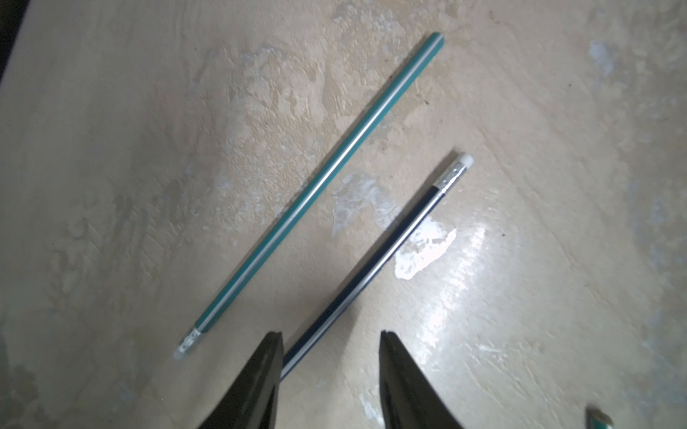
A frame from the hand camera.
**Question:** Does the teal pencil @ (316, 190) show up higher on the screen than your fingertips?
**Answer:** yes

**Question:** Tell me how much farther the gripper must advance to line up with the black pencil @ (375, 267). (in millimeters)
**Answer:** approx. 22 mm

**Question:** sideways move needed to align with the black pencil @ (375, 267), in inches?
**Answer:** 0.7 in right

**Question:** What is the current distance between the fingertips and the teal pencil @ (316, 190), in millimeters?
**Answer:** approx. 60 mm

